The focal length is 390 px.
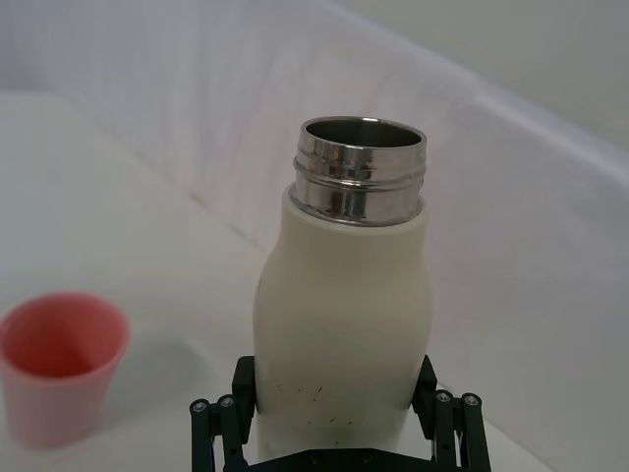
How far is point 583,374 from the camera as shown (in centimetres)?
37.4

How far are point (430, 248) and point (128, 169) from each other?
0.431 m

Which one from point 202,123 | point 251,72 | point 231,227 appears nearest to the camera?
point 251,72

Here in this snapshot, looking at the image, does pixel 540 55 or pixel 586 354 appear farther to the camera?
pixel 586 354

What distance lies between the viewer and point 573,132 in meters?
0.328

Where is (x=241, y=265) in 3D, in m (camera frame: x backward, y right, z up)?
(-0.487, -0.096, -0.029)

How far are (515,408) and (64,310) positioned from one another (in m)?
0.440

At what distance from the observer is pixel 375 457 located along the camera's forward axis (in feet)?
0.405

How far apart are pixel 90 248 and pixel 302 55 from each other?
11.90 inches

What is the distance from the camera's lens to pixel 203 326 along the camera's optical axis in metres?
0.381

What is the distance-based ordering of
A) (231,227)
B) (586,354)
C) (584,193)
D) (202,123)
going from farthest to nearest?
1. (231,227)
2. (202,123)
3. (586,354)
4. (584,193)

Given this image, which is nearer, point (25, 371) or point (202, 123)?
point (25, 371)

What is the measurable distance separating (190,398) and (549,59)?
0.421 metres

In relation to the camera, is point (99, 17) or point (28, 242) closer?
point (28, 242)

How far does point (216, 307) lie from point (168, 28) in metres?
0.356

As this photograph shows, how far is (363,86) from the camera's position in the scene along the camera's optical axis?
1.283 feet

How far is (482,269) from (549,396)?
0.498 ft

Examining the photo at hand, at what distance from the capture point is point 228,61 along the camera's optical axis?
0.457m

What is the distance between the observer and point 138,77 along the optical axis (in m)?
0.534

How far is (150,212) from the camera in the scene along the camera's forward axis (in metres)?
0.495

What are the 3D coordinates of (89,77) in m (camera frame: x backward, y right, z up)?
(-0.580, -0.344, 0.250)

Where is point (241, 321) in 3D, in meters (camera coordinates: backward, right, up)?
(-0.410, -0.081, -0.083)

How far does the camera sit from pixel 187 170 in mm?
548
